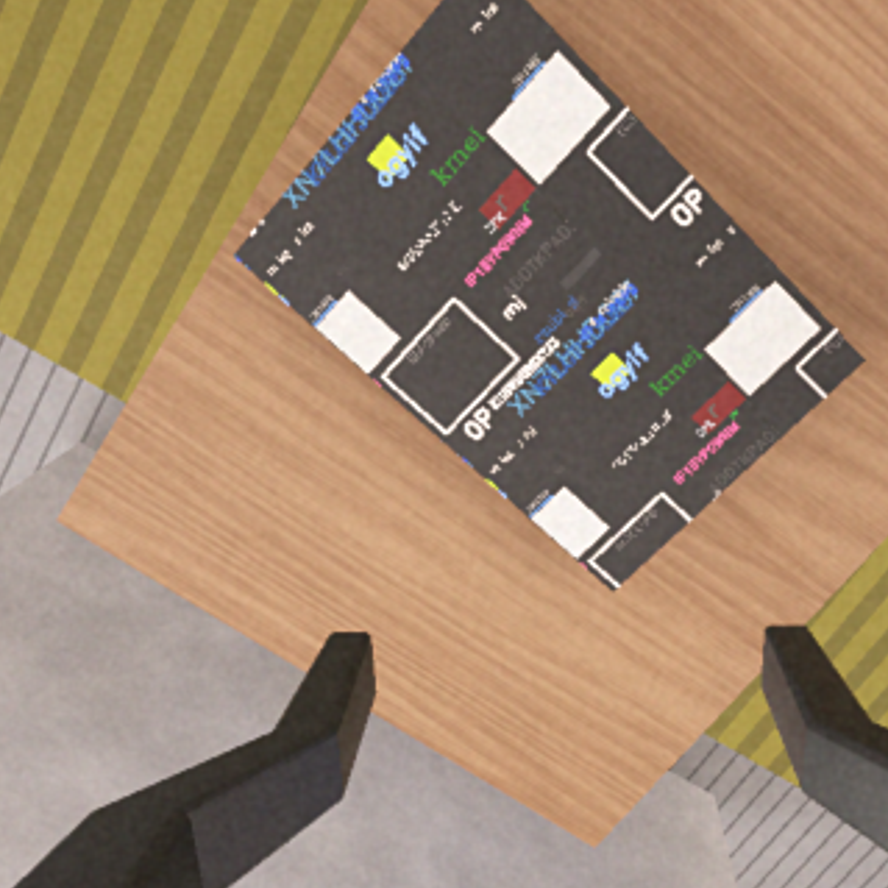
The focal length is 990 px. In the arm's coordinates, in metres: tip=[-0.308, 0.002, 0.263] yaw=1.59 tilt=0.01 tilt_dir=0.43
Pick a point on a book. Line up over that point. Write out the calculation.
Book: at (546, 285)
Spot straight below the gripper: (551, 314)
Gap right in the picture: about -0.002 m
Gap up in the picture: about 0.013 m
Picture right, in the arm's axes = (cos(yaw), sin(yaw)) = (cos(1.59), sin(1.59)) = (-0.019, 1.000)
Picture up, in the arm's axes = (-sin(yaw), cos(yaw)) = (-1.000, -0.019)
Move = gap right * picture right + gap up * picture up = -0.002 * (-0.019, 1.000) + 0.013 * (-1.000, -0.019) = (-0.013, -0.002) m
New position = tip + move = (-0.308, 0.002) + (-0.013, -0.002) = (-0.321, 0.000) m
Length of the move = sqrt((-0.013)^2 + (-0.002)^2) = 0.013 m
Lined up before the move (within 0.02 m)? 0.013 < 0.02, so yes
